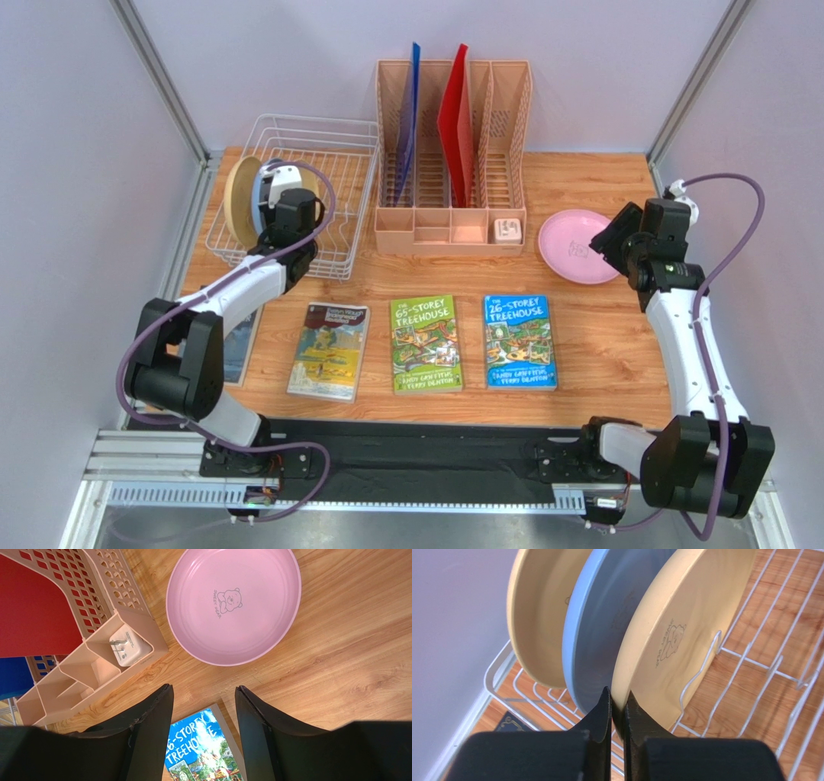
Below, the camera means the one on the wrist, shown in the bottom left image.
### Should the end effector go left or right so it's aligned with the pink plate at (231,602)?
Right.

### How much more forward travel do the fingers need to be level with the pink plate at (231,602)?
180 millimetres.

